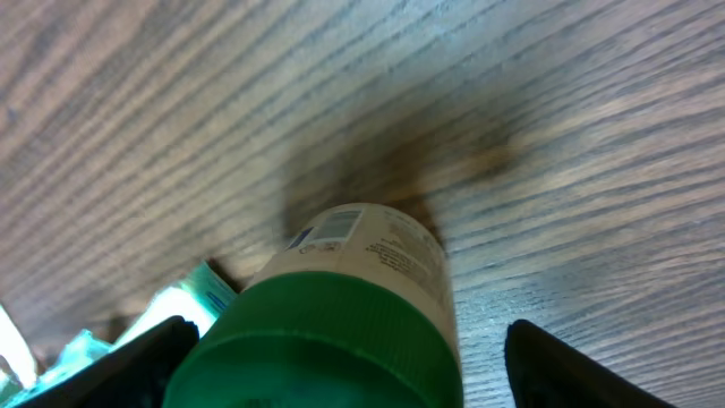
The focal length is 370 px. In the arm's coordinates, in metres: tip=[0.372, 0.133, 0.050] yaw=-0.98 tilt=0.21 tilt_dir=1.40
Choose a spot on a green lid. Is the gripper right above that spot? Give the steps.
Green lid: pixel (318, 341)
Where the gripper would land: (380, 248)
Gap right in the picture: about -0.004 m
Gap up in the picture: about 0.018 m (as if seen from straight overhead; perspective puts the point's pixel below the landing spot)
Picture right, in the arm's axes = (cos(yaw), sin(yaw)) = (cos(-0.98), sin(-0.98)) = (0.557, -0.830)
Picture up, in the arm's axes = (-sin(yaw), cos(yaw)) = (0.830, 0.557)
Move = gap right * picture right + gap up * picture up = -0.004 * (0.557, -0.830) + 0.018 * (0.830, 0.557) = (0.013, 0.013) m
Target = tip + move = (0.372, 0.133) + (0.013, 0.013) = (0.385, 0.146) m
Length of the move = sqrt(0.013^2 + 0.013^2) = 0.018 m
Lined up (within 0.02 m)? 0.018 < 0.02, so yes
